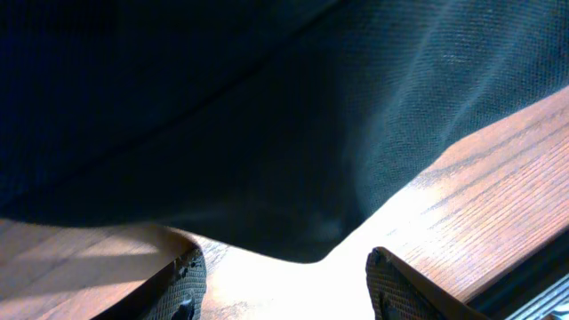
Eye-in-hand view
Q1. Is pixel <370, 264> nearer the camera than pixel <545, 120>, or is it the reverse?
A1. Pixel <370, 264>

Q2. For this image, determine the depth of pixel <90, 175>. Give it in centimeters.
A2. 7.7 cm

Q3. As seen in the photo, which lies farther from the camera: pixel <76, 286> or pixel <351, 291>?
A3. Pixel <351, 291>

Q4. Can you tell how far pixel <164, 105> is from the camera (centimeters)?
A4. 7.5 cm

